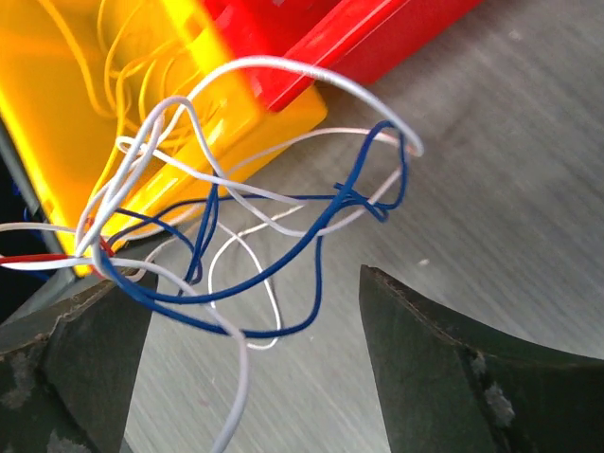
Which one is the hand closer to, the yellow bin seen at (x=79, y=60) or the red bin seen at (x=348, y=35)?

the red bin

